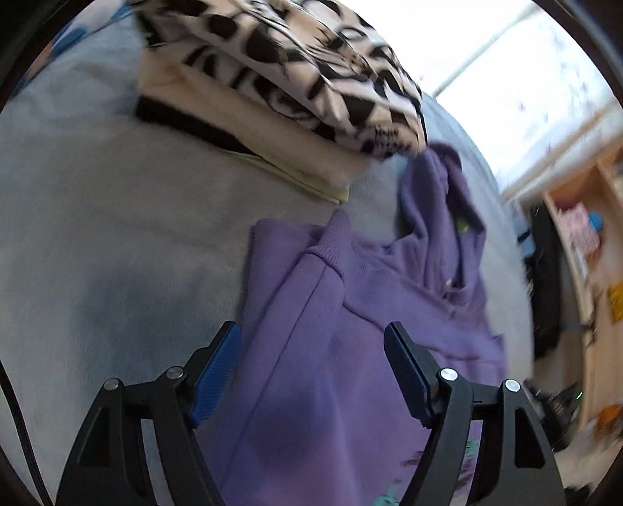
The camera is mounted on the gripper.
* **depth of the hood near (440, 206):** 277 millimetres.
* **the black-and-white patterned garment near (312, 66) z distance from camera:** 114 millimetres.
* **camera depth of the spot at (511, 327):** 428 millimetres.
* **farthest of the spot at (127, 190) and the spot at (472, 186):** The spot at (472, 186).
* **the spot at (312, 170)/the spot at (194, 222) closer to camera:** The spot at (194, 222).
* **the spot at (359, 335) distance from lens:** 182 millimetres.
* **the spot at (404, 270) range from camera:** 233 millimetres.
